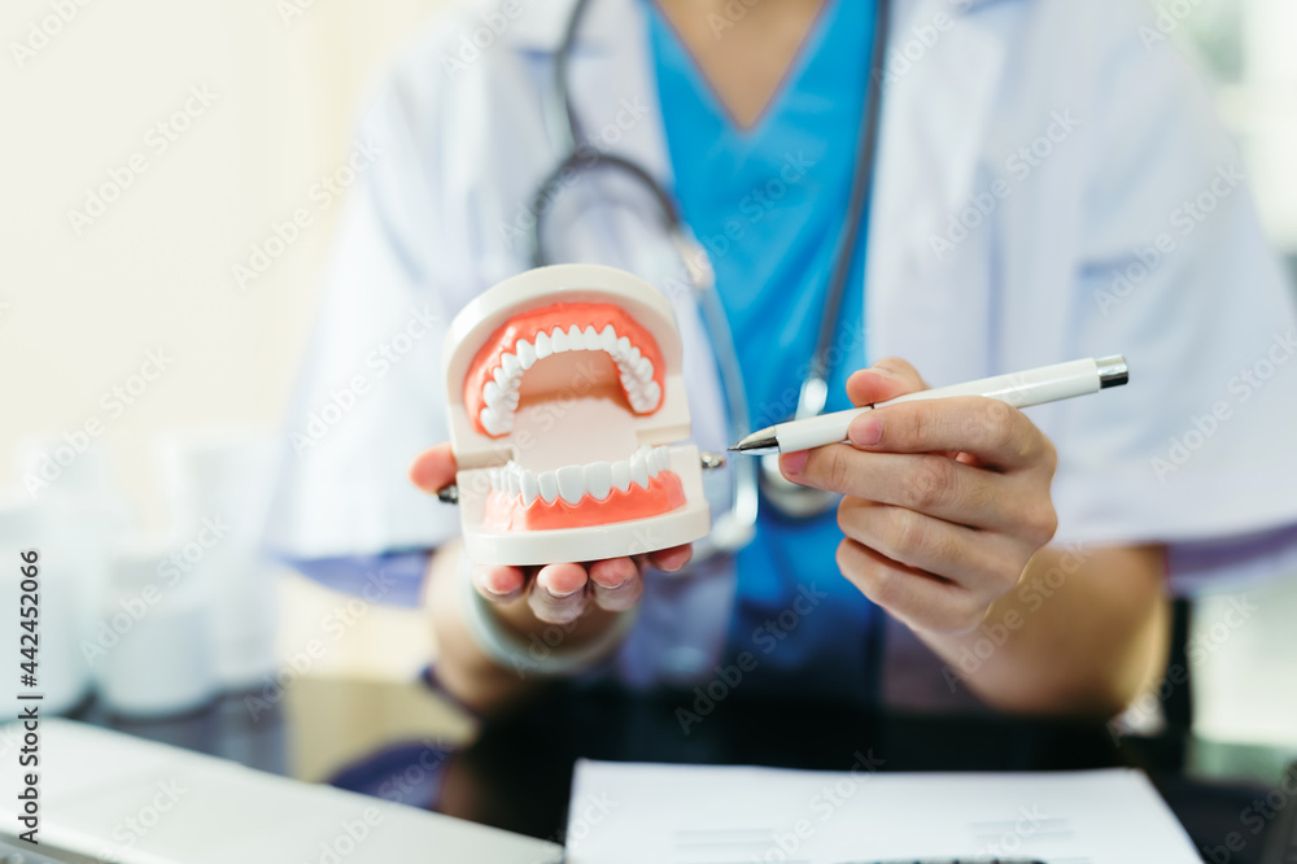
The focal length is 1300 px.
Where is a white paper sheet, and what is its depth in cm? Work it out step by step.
Position in the image: (863, 816)
Opposite edges: (572, 811), (1179, 827)
Size in the image = sqrt((1179 - 572)^2 + (827 - 811)^2) = 607 px
Real size ≈ 21.4 cm
Depth = focal length * real size / size in the image = 1300 * 21.4 / 607 = 45.8 cm
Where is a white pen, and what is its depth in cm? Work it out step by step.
Position in the image: (995, 389)
Opposite edges: (730, 448), (1123, 366)
Size in the image = sqrt((1123 - 730)^2 + (448 - 366)^2) = 401 px
Real size ≈ 12.5 cm
Depth = focal length * real size / size in the image = 1300 * 12.5 / 401 = 40.5 cm
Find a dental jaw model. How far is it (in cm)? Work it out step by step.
Position in the image: (570, 420)
Opposite edges: (549, 267), (590, 558)
Size in the image = sqrt((590 - 549)^2 + (558 - 267)^2) = 294 px
Real size ≈ 9.4 cm
Depth = focal length * real size / size in the image = 1300 * 9.4 / 294 = 41.6 cm
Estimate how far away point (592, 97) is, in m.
0.623
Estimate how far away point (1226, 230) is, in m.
0.572
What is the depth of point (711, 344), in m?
0.595
